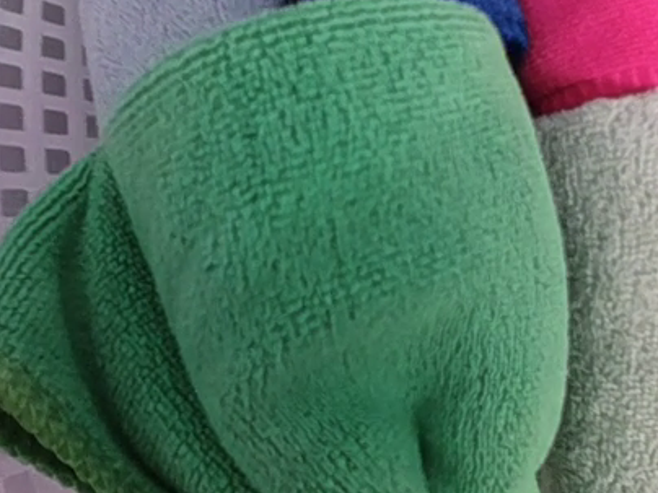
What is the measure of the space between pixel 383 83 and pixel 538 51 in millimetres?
56

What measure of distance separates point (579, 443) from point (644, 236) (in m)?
0.045

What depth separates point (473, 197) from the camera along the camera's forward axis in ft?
0.221

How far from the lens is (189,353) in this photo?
67 millimetres

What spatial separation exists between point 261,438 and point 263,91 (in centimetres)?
4.1

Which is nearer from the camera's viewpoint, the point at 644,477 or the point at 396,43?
the point at 396,43

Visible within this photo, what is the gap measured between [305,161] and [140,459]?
48 millimetres

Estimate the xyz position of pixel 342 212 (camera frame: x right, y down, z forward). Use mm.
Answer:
(2, -4, 63)

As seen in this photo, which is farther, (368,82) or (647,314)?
(647,314)

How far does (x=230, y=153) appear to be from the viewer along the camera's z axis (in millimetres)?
63

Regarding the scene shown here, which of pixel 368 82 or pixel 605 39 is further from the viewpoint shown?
pixel 605 39

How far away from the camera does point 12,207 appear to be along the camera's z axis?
4.64 inches

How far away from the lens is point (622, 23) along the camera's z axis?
0.092 m

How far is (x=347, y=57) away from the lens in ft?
0.205

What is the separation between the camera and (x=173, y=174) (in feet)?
0.213

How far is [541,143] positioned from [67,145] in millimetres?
116

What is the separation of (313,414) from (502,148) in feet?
0.136

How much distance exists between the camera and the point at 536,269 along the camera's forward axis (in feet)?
0.238

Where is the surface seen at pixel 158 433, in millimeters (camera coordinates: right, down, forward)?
(-24, 25, 71)

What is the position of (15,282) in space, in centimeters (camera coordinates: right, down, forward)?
(-4.4, 0.5, 6.9)

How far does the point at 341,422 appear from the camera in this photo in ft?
0.211
